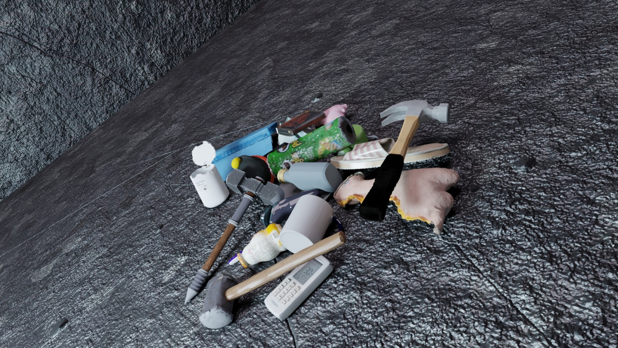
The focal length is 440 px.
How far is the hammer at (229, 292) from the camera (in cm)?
81.5
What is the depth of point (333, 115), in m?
1.19
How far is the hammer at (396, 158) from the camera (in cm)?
83.2
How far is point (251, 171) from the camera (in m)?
1.09
